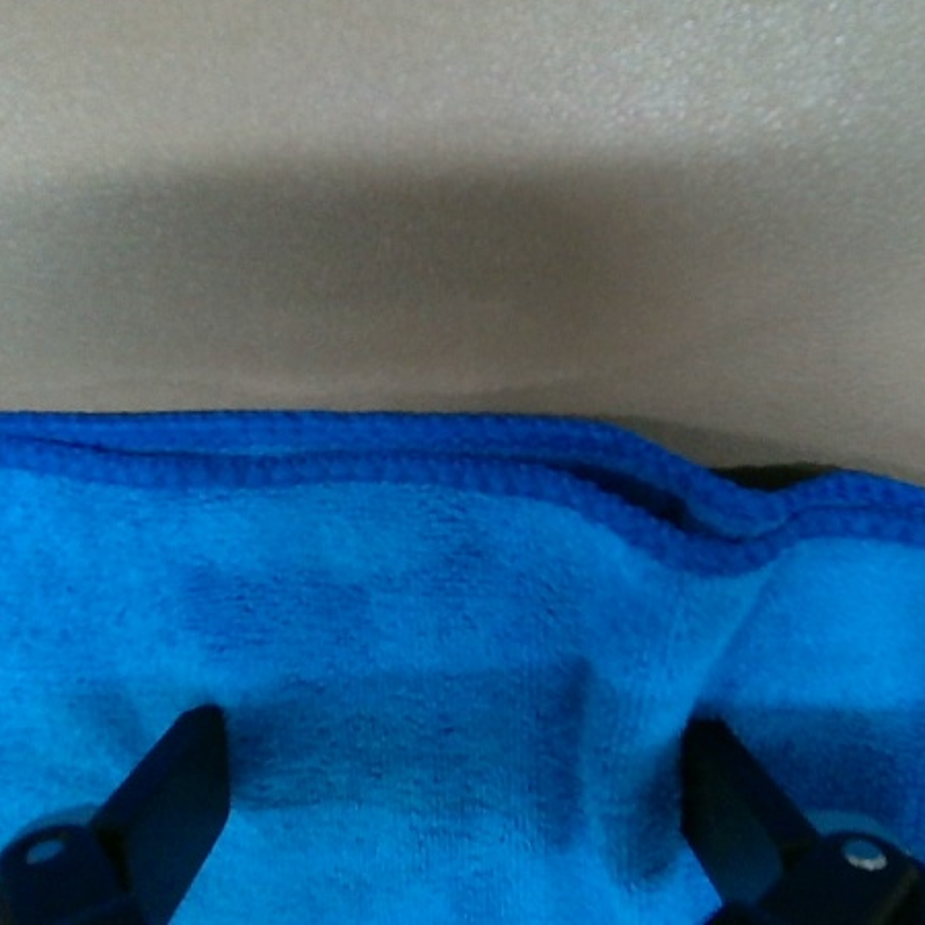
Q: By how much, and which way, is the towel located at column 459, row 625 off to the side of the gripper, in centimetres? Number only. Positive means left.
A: -0.2
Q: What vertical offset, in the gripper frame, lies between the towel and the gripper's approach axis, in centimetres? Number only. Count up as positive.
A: 3.0
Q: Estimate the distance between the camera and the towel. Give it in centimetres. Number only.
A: 13.5
